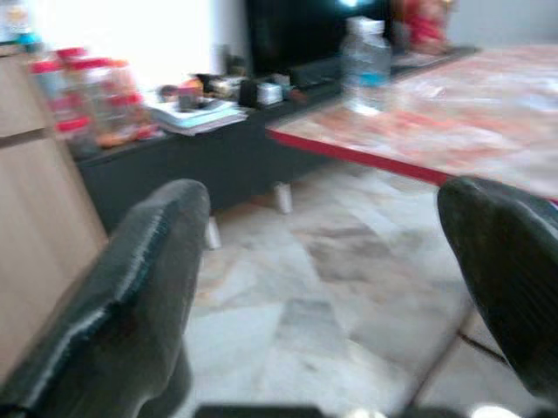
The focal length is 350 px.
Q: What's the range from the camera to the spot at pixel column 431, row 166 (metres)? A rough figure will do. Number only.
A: 0.38
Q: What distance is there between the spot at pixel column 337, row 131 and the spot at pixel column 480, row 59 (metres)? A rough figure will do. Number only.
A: 0.64
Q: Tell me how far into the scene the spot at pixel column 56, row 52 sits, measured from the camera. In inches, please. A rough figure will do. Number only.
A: 43
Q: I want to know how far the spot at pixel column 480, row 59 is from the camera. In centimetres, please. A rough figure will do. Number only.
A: 89
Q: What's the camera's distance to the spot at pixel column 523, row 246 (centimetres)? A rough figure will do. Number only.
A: 7
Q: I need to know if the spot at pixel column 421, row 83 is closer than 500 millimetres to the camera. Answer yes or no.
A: No
